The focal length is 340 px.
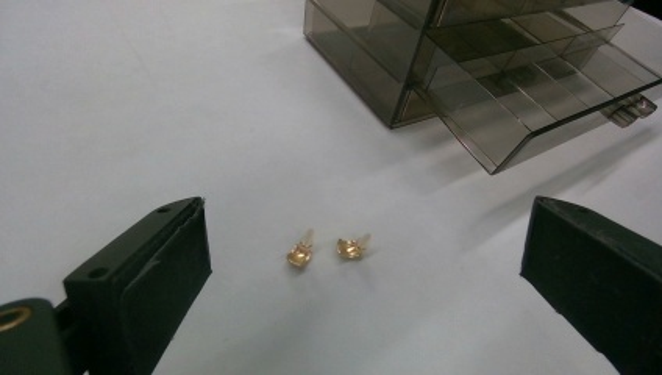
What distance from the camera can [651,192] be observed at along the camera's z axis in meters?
0.235

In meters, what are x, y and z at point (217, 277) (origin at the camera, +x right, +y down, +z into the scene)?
(-0.051, 0.040, 0.152)

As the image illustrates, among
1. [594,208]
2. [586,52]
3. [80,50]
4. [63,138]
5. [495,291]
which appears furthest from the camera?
[586,52]

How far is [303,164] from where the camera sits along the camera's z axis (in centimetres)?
20.2

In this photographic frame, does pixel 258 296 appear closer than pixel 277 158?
Yes

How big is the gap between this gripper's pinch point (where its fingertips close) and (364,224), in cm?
7.0

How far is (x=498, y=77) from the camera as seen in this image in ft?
0.902

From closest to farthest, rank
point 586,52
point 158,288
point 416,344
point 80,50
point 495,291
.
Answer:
point 158,288, point 416,344, point 495,291, point 80,50, point 586,52

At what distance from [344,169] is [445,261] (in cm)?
7.7

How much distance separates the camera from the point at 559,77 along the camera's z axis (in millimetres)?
319

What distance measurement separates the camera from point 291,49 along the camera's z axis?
27.9cm

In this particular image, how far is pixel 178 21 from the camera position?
0.282 metres

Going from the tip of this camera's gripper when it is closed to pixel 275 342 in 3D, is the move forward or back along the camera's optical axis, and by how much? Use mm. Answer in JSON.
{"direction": "forward", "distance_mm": 25}

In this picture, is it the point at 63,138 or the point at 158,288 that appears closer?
the point at 158,288

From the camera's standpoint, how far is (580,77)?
32.2cm

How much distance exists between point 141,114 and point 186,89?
0.116ft

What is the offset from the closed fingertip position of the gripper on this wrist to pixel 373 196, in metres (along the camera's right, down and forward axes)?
(0.015, -0.003, 0.081)

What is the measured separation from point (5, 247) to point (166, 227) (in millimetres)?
130

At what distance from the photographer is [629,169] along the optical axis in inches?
9.78

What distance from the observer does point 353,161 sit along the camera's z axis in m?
0.209

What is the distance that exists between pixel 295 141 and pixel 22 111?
0.522 feet

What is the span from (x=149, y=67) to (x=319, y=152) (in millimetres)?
139

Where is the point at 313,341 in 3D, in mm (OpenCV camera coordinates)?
(-8, 64, 141)

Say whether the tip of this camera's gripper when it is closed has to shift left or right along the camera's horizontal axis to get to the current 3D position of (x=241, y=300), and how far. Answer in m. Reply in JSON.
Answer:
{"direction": "left", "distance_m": 0.049}

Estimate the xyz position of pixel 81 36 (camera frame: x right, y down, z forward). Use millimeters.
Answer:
(-185, -112, 249)

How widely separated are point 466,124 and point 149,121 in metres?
0.185

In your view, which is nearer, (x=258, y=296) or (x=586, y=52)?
(x=258, y=296)
